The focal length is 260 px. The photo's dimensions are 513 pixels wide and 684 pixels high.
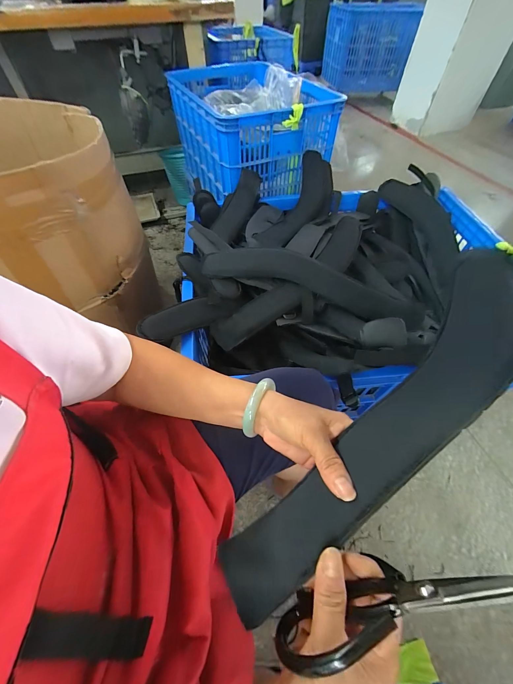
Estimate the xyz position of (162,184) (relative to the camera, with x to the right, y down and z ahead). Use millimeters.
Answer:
(-580, -973, 1627)

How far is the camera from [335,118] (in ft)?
2.656

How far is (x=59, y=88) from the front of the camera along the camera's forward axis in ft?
3.415

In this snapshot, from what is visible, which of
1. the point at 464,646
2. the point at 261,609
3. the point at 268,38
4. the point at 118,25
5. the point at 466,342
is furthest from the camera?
the point at 268,38

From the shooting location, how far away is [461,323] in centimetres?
27.9

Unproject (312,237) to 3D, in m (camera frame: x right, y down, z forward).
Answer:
(0.148, -0.274, 0.695)

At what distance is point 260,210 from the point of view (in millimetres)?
780

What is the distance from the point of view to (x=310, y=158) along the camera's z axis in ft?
2.751

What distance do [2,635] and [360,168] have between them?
2.743m

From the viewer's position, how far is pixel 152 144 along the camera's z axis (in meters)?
1.382

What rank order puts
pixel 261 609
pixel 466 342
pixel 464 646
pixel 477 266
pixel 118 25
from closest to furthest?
pixel 261 609
pixel 466 342
pixel 477 266
pixel 464 646
pixel 118 25

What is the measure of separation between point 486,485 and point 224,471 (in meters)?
0.802

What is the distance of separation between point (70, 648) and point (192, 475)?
16.5 centimetres

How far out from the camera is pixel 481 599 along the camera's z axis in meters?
0.156

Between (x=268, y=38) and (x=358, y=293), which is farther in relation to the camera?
(x=268, y=38)

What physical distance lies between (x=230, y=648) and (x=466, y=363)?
1.340ft

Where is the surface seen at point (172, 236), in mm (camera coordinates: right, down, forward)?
(-442, -552, 1386)

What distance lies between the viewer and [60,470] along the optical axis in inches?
8.11

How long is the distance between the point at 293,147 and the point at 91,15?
0.805 m

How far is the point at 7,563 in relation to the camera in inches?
6.22

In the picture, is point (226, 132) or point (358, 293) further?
point (226, 132)

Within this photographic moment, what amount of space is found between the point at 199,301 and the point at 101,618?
45.4 cm

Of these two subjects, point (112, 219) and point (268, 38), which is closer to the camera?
point (112, 219)
